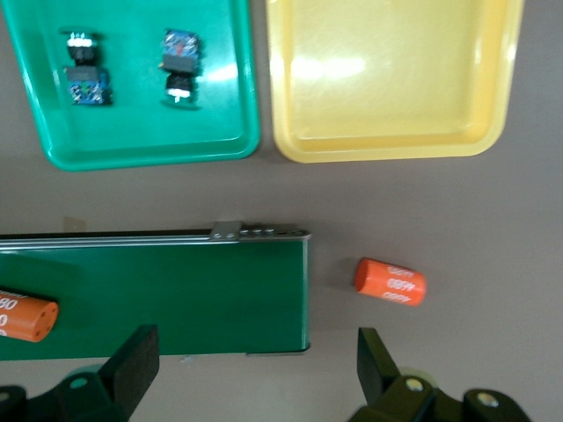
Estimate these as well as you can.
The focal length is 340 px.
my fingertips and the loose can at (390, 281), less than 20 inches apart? Yes.
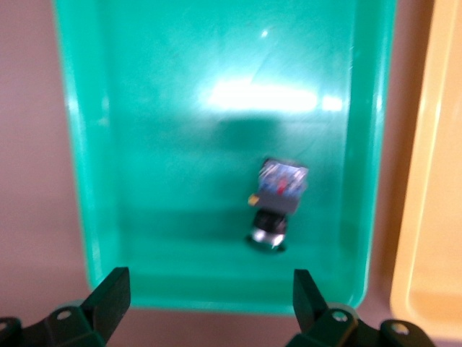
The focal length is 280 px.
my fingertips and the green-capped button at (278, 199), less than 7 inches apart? Yes.
